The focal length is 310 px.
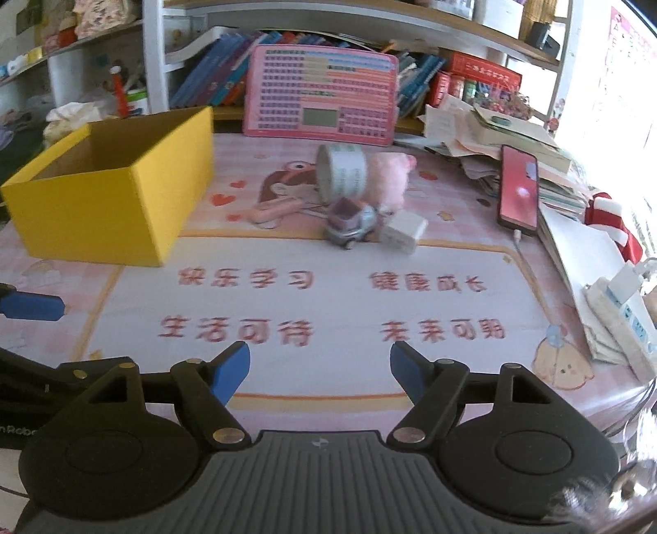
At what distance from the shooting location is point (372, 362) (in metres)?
0.242

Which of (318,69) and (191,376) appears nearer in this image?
(191,376)

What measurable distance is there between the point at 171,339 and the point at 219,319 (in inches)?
1.86

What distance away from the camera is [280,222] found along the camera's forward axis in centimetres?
37.0

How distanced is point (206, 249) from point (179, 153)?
0.116 m

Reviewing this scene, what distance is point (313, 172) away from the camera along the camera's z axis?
18.70 inches

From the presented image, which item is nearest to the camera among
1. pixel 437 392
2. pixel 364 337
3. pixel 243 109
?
pixel 437 392

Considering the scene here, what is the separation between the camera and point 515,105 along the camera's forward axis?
55.9 centimetres

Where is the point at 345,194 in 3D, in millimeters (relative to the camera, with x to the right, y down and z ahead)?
(33, -98, 368)

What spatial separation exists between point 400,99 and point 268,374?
674mm

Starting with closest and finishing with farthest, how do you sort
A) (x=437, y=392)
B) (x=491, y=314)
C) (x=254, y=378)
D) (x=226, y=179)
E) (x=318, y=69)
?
(x=437, y=392) → (x=254, y=378) → (x=491, y=314) → (x=226, y=179) → (x=318, y=69)

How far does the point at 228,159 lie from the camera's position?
0.499 m

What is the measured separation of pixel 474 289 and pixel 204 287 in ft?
0.942

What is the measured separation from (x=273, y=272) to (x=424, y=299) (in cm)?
15.5

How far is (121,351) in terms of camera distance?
0.730 ft

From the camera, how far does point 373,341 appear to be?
0.257m

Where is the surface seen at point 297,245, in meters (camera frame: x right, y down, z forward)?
(-0.023, -0.032, 0.341)

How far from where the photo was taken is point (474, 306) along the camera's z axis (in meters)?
0.294

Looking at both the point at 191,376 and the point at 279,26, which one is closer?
the point at 191,376

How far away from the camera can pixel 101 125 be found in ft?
1.194

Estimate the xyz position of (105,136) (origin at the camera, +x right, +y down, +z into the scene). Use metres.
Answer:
(-0.349, -0.225, 0.377)

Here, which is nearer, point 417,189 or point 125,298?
point 125,298

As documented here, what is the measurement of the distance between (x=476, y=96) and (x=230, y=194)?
0.629m
